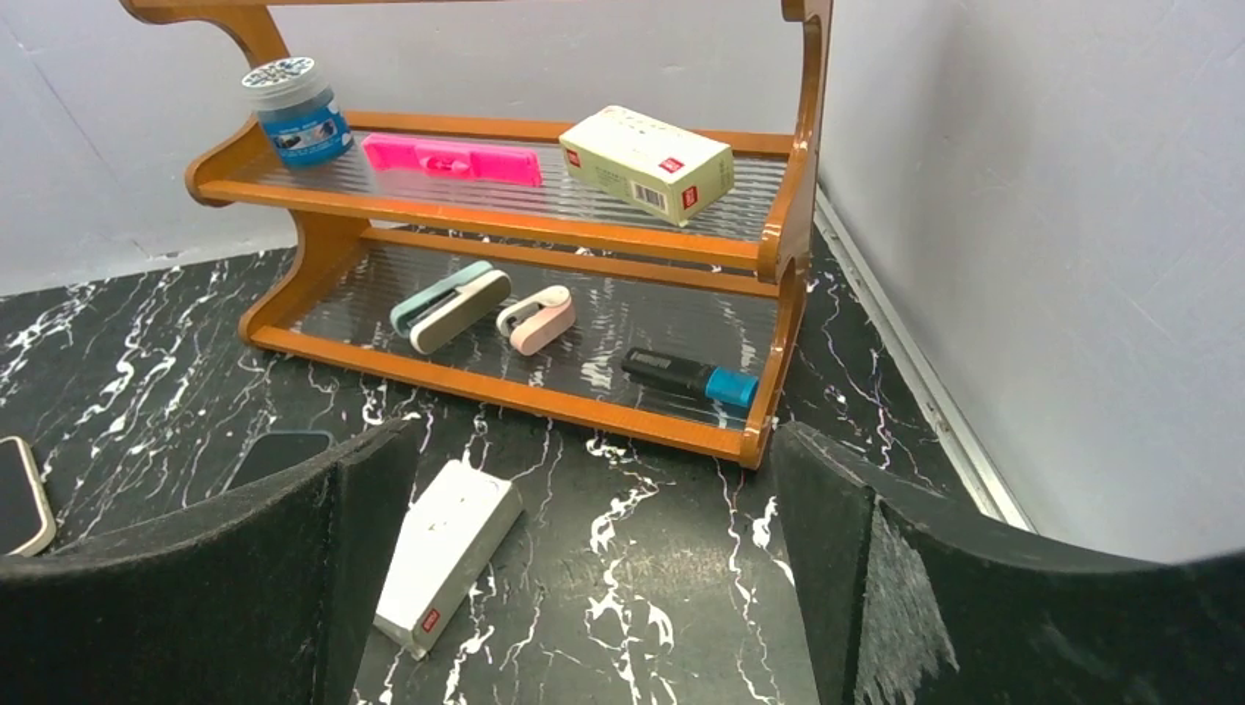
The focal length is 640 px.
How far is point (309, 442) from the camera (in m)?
0.515
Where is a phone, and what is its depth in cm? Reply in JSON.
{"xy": [28, 525], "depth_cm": 49.3}
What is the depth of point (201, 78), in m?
0.627
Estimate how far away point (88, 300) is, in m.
0.721
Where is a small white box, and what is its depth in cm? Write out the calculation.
Position in the image: (464, 513)
Edges: (384, 632), (488, 476)
Apparent span = sqrt((488 - 384)**2 + (632 - 476)**2) = 187 px
Real span ~ 11.3 cm
Depth = focal length * real span / apparent span = 640 * 11.3 / 187 = 38.7 cm
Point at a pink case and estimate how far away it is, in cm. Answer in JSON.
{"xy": [455, 160], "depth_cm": 47.1}
